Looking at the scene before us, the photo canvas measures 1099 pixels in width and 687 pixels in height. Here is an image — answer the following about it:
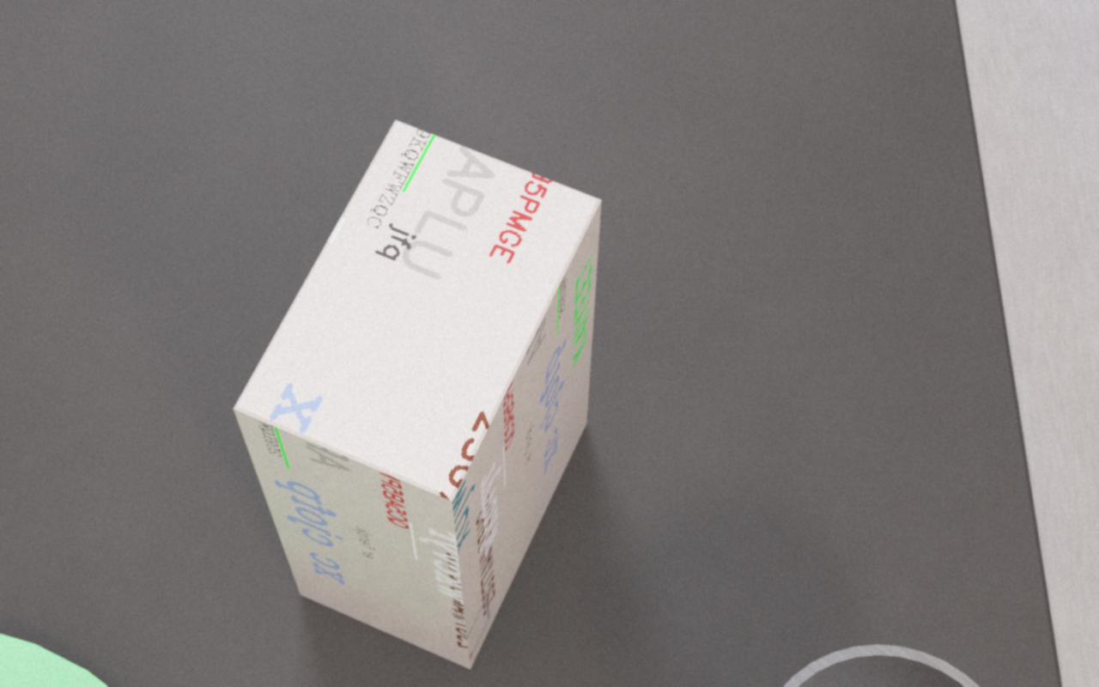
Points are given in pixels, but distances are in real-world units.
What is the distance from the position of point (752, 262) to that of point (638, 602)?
0.447 feet

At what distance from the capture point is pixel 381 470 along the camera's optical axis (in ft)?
1.593

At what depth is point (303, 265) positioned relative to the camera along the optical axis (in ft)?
2.260

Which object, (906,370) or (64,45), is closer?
(906,370)

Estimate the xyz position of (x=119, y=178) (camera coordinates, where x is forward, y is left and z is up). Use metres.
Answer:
(0.704, 0.159, 0.061)

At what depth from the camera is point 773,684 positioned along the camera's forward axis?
2.047ft

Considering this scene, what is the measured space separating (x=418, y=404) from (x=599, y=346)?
0.191 m

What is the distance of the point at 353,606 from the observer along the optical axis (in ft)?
2.029

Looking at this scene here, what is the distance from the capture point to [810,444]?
0.660 m

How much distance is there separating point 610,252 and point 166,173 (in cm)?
16.8

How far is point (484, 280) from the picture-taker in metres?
0.509

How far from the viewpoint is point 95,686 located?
23.84 inches

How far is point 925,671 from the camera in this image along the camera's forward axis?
536mm

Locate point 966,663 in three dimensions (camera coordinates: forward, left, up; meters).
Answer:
(0.627, -0.138, -0.106)

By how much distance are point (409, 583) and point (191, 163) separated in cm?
21.8

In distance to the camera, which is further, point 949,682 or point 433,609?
point 433,609

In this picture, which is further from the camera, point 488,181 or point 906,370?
point 906,370
